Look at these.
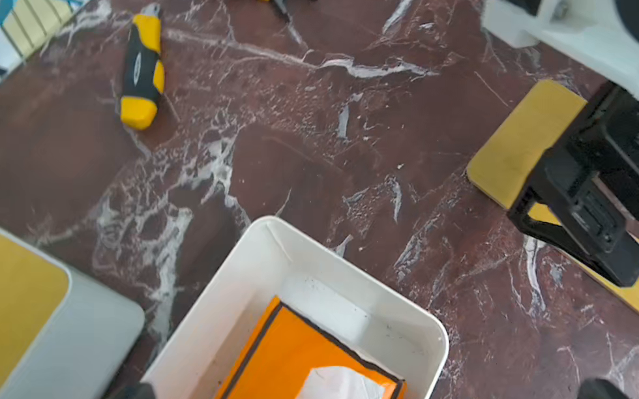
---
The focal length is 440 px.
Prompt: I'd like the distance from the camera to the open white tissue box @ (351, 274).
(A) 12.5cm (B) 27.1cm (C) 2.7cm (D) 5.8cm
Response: (B)

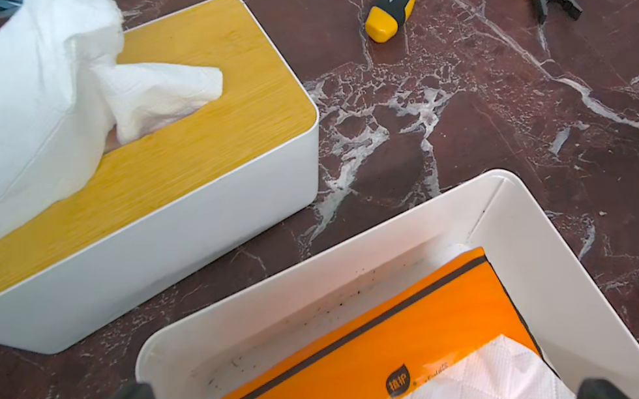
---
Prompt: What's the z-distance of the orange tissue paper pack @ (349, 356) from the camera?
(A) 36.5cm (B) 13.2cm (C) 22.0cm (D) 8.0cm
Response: (C)

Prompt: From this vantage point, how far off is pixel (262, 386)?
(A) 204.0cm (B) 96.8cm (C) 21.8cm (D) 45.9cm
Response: (C)

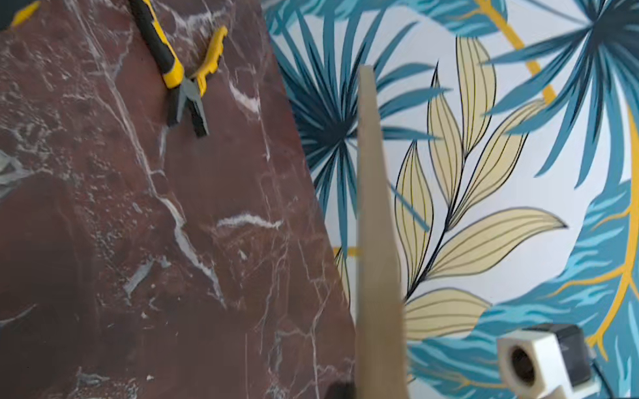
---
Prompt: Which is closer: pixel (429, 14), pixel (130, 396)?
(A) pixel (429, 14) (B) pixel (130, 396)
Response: (B)

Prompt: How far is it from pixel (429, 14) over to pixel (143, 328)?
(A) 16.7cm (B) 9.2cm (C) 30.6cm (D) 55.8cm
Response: (D)

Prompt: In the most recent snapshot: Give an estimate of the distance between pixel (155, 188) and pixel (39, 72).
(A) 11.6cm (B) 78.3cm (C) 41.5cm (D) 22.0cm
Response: (A)

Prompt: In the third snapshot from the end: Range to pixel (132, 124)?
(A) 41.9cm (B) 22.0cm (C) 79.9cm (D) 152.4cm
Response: (A)

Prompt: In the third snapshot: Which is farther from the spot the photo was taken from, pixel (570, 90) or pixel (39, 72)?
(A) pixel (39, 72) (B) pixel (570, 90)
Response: (B)

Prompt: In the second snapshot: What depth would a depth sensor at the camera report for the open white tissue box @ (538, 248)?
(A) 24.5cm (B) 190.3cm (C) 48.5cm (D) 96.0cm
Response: (A)

